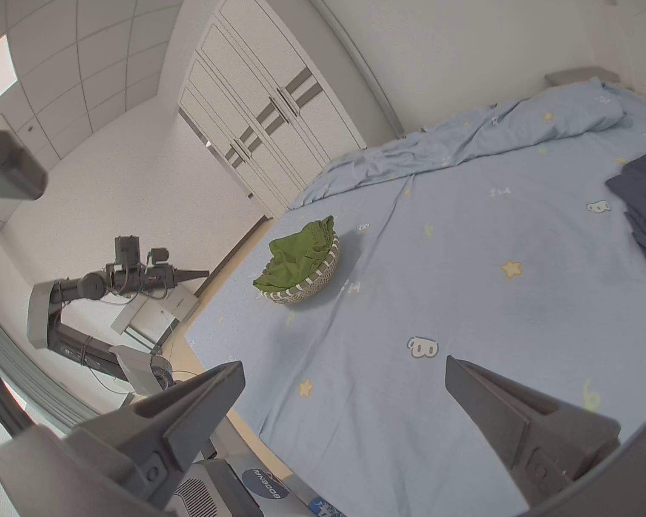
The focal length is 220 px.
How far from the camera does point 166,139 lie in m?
2.656

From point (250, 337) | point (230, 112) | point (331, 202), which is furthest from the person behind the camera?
point (230, 112)

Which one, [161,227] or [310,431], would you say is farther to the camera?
[161,227]

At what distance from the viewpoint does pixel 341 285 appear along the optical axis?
0.538 m

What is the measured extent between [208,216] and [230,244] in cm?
54.1

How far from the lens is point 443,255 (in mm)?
408

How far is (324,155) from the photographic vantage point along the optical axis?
1.582 m

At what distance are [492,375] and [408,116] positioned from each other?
1.926m

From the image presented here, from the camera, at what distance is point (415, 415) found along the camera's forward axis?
242 millimetres

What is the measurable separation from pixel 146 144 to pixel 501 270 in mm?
3977

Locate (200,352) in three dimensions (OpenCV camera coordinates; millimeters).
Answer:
(-470, 355, 750)

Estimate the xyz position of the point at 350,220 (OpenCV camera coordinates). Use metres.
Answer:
(0.097, -0.136, 0.775)

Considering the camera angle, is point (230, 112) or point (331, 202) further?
point (230, 112)

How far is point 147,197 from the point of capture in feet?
8.336

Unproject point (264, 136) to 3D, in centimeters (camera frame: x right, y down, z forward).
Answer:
(-50.8, -103.4, 172.3)

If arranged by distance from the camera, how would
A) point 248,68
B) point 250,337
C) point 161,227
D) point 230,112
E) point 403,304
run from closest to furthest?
point 403,304 → point 250,337 → point 248,68 → point 230,112 → point 161,227

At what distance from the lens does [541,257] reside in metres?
0.263

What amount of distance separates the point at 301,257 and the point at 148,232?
3046mm

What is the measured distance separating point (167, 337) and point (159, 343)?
0.159m

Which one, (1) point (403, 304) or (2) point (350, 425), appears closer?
(2) point (350, 425)

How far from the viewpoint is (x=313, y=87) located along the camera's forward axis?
3.893 ft

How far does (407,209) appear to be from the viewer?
0.602 metres

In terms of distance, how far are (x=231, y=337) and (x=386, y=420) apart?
58.8 centimetres
